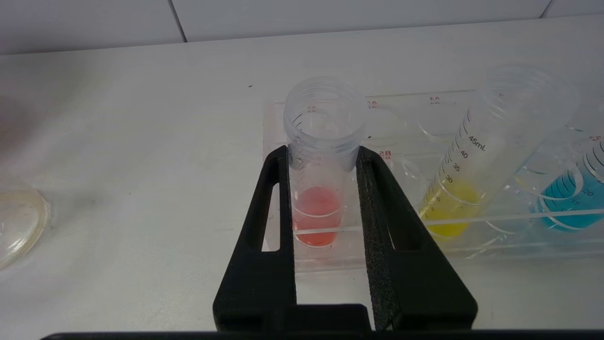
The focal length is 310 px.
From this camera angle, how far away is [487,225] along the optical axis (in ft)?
0.69

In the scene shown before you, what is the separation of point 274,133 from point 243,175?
0.05 meters

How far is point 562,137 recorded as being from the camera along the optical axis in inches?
9.78

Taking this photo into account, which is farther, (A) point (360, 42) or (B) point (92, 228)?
(A) point (360, 42)

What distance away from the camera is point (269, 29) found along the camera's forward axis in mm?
336

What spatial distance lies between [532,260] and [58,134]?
390 mm

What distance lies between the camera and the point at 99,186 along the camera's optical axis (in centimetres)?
24.2

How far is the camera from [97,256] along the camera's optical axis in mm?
211

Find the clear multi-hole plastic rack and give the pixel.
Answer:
(471, 255)

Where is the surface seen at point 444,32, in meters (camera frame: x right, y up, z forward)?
(0.161, 0.149, 0.333)

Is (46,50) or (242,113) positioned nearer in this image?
(242,113)

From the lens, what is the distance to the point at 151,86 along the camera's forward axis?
0.30 m

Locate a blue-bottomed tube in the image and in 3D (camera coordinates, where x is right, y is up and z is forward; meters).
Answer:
[566,198], at (0.148, -0.017, 0.167)

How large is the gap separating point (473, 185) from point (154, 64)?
0.32 metres

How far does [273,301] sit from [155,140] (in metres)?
0.24

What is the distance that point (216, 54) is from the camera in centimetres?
32.7

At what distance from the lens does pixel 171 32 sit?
1.089 ft

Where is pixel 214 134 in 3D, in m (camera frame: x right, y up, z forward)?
(-0.074, 0.029, 0.267)

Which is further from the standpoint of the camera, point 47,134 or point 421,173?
point 47,134
